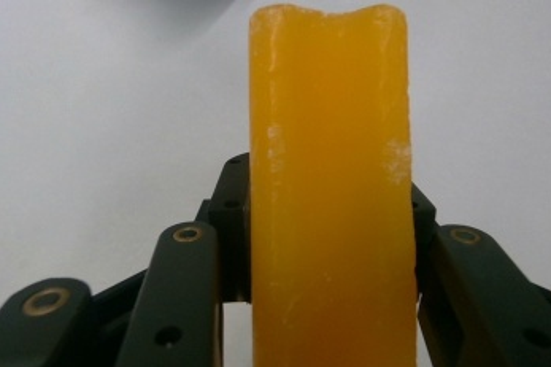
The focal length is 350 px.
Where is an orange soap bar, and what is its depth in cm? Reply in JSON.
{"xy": [334, 235], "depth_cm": 7.3}
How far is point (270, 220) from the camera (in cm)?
7.3
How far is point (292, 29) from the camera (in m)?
0.072
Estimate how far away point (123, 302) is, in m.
0.071
